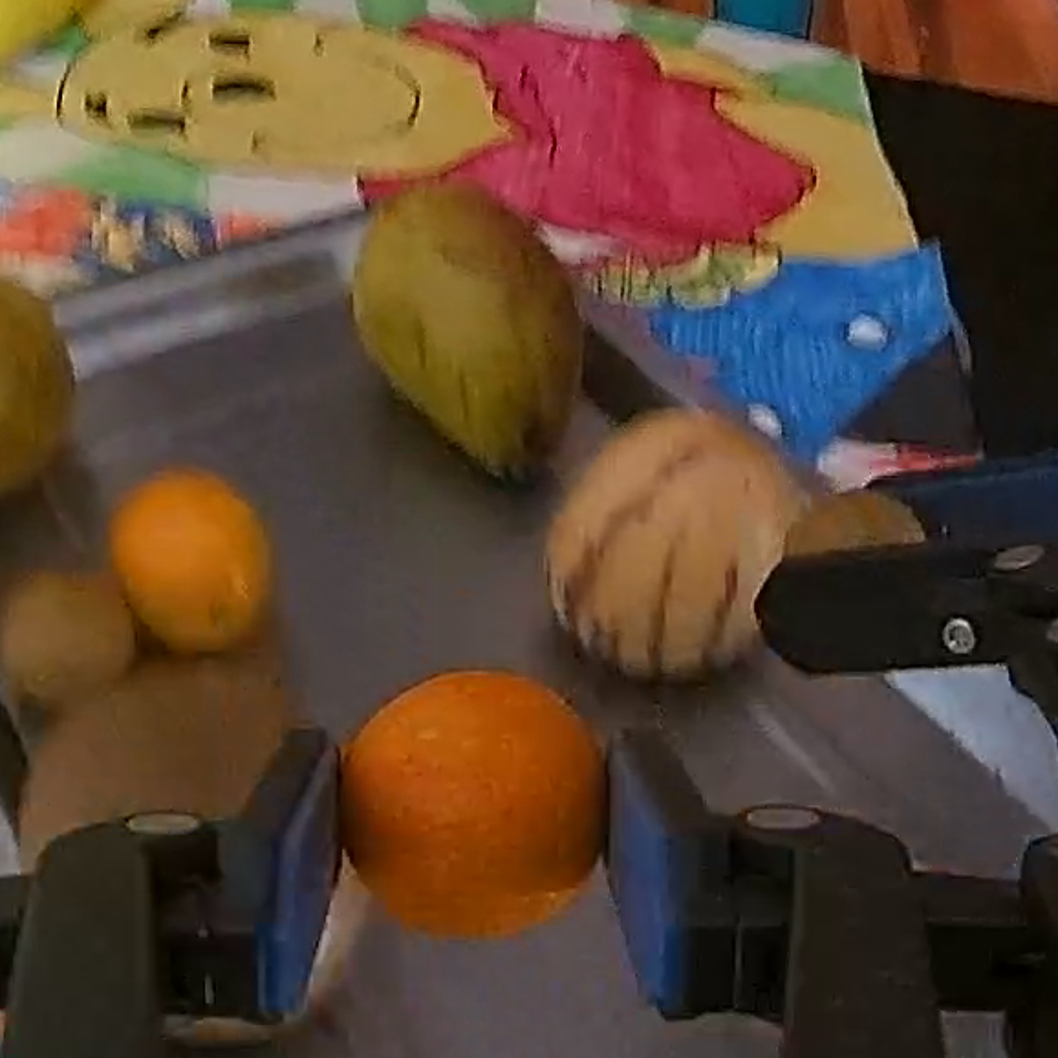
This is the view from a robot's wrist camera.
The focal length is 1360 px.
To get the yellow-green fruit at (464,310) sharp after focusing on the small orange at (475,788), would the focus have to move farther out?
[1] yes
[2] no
[1] yes
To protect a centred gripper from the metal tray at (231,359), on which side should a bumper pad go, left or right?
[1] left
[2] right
[1] left
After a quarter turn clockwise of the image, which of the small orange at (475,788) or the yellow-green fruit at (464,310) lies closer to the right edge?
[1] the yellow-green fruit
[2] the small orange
[1] the yellow-green fruit
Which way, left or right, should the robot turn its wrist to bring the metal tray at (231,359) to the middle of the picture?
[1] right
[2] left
[2] left
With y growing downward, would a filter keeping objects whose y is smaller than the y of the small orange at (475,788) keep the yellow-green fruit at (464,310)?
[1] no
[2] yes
[2] yes
